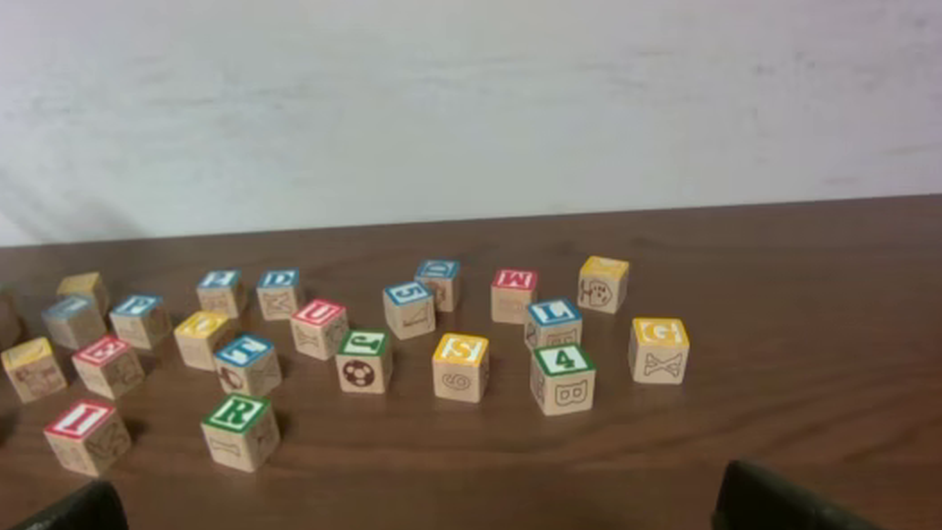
Query: How wide must the gripper open to fit around the block seen at (x=240, y=427) (millimetres)? Just the number.
Result: 47
Query: Please report the distance between the lens and the block seen at (x=240, y=427). Use millimetres. Just the number.
Result: 320
Query: Planning a pinch grasp: is the cube seen at (x=658, y=341) narrower than the 20 millimetres finger gap? (yes/no)
Result: no
